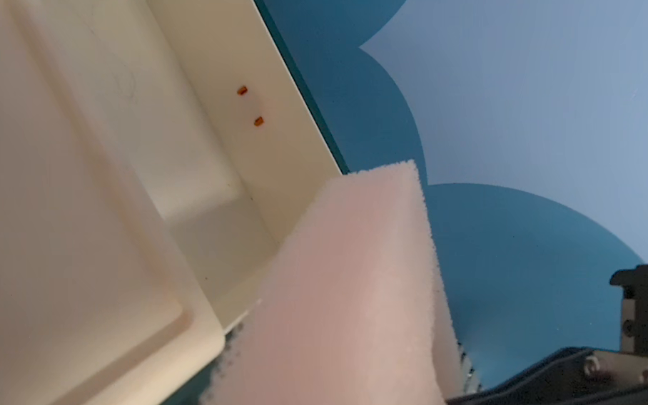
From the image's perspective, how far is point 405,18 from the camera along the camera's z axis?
2.014 ft

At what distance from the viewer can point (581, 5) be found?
510 millimetres

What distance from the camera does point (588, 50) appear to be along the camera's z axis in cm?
52.0

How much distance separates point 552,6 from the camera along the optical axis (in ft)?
1.723

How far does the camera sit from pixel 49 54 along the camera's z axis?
0.533 feet

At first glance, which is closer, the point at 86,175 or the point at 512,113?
the point at 86,175

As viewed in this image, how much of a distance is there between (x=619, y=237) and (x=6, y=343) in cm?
63.2

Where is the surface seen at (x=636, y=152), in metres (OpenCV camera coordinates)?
(0.380, -0.056, 0.528)

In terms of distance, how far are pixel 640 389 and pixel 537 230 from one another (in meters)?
0.558

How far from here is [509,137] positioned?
597 millimetres

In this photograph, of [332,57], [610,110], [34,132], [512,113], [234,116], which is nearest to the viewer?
[34,132]

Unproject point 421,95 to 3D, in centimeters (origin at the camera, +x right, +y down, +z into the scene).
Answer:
(13.4, -13.4, 63.5)

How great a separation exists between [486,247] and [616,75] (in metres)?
0.272

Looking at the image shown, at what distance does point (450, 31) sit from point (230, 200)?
399mm

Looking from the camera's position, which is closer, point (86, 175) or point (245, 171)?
point (86, 175)

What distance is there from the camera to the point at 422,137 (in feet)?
2.140

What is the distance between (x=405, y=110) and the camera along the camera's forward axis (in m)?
0.653
